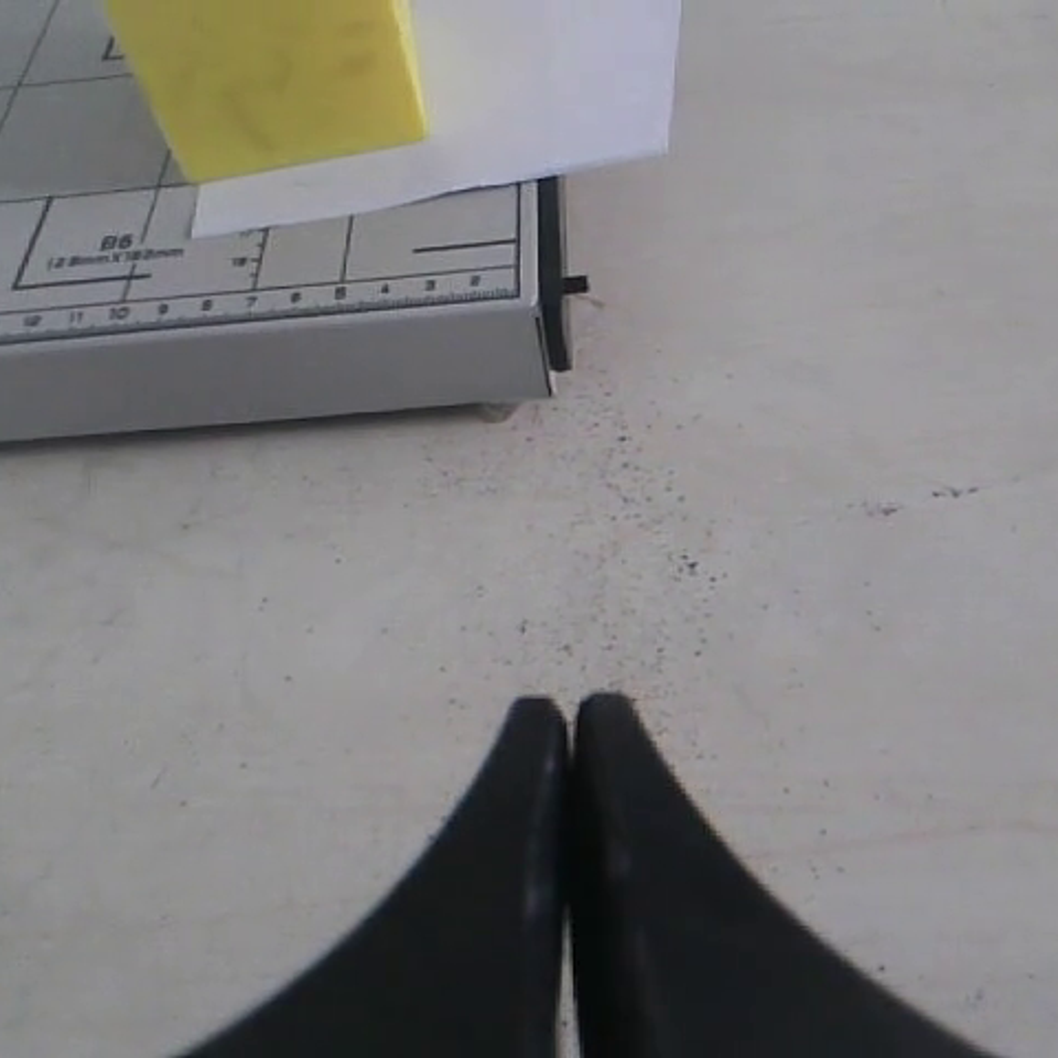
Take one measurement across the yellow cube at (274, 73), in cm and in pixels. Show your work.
Actual size ≈ 6.1 cm
Edge pixels: (146, 92), (415, 54)
Size in the image = √((415 − 146)² + (92 − 54)²) = 272 px
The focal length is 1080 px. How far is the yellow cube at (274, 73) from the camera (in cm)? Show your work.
Distance from the camera = focal length × actual size ÷ size in the image = 1080 × 6.1 ÷ 272 = 24.2 cm
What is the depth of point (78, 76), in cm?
30.3
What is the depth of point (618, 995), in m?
0.069
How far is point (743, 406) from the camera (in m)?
0.257
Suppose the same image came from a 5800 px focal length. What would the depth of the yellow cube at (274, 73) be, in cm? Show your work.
Distance from the camera = focal length × actual size ÷ size in the image = 5800 × 6.1 ÷ 272 = 130.1 cm
